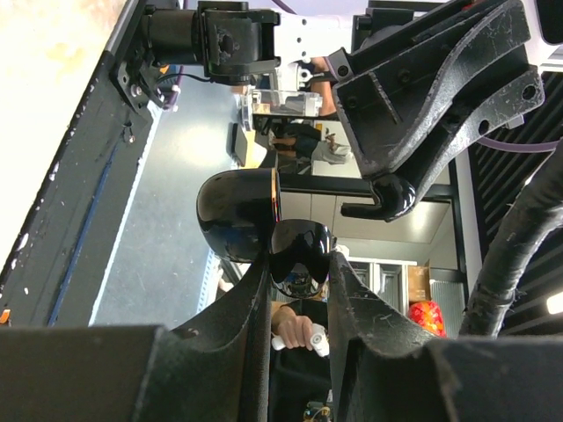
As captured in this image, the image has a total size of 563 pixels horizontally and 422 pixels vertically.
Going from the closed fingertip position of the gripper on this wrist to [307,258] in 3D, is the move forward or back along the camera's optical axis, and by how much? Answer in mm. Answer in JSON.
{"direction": "back", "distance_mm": 21}

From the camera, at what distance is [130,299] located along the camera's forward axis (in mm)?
472

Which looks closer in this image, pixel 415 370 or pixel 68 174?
pixel 415 370

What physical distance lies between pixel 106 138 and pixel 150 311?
25.1 centimetres

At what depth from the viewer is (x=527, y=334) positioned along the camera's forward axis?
3.155m

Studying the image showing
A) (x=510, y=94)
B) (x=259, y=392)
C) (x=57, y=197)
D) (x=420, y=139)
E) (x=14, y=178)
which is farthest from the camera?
(x=57, y=197)

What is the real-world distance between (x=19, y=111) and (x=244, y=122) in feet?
2.393

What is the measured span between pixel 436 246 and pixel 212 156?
4.155 metres

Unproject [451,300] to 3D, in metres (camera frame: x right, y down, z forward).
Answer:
(1.745, 0.914, 3.790)

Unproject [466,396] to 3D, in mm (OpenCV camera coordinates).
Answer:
(17, 17, 34)

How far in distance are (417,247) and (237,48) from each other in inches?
172.71

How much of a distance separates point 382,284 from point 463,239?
41.57 inches

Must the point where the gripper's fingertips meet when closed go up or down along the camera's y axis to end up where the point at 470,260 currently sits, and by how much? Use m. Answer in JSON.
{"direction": "down", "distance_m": 0.510}

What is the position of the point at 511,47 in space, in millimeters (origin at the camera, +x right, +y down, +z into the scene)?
(114, -81, 180)

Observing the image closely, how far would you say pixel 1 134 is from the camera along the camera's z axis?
275mm

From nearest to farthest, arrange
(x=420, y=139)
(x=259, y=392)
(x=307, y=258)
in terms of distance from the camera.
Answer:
(x=259, y=392) → (x=307, y=258) → (x=420, y=139)

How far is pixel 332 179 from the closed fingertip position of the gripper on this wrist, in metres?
4.321

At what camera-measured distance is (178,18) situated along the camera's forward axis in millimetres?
435

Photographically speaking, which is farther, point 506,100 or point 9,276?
point 9,276

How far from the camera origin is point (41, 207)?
12.56 inches

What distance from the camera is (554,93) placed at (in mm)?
2906

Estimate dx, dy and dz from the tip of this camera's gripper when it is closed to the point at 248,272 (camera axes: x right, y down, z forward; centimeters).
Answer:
(-1.8, 0.0, -2.8)

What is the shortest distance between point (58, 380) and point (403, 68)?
20.3 centimetres

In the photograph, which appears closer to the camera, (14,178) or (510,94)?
(510,94)

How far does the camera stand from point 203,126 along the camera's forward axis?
70.4 cm

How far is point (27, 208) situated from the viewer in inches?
12.01

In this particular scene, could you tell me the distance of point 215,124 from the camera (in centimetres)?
77.0
